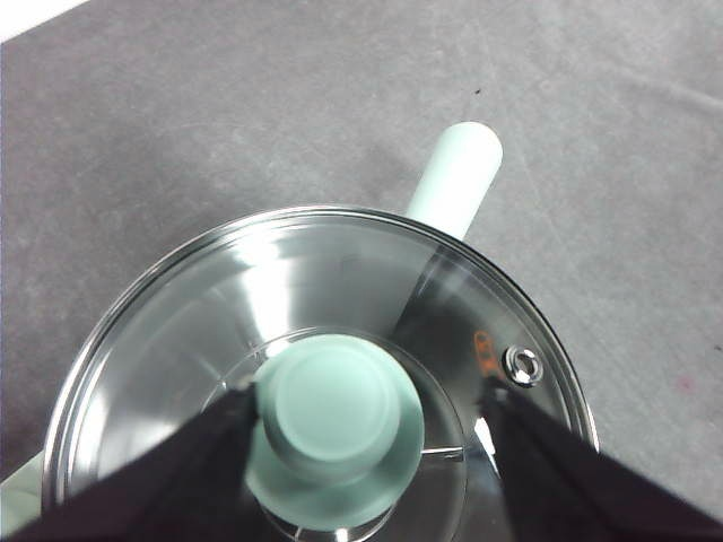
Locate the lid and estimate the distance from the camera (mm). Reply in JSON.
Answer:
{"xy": [339, 282], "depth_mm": 181}

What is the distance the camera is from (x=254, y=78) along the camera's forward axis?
40.2 cm

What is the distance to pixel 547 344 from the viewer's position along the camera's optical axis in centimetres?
16.4

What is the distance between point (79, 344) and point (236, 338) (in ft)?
0.585

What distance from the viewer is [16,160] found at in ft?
1.160

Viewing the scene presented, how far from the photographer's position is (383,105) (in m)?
0.400

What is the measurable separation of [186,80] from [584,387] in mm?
357

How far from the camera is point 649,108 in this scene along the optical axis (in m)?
0.418

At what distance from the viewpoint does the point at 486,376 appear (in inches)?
6.56

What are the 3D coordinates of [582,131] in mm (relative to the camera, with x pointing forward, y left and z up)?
(403, -166, 110)

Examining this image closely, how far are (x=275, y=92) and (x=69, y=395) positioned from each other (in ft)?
1.003

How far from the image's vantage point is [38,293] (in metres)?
0.313

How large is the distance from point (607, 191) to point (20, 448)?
15.96 inches

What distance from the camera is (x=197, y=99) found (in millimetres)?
388

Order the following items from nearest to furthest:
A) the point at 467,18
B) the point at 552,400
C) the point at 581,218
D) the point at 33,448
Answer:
the point at 552,400
the point at 33,448
the point at 581,218
the point at 467,18

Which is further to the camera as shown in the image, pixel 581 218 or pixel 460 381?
pixel 581 218

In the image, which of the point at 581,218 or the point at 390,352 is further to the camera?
the point at 581,218

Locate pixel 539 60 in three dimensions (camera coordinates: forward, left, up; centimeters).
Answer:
(43.5, -14.3, 17.8)
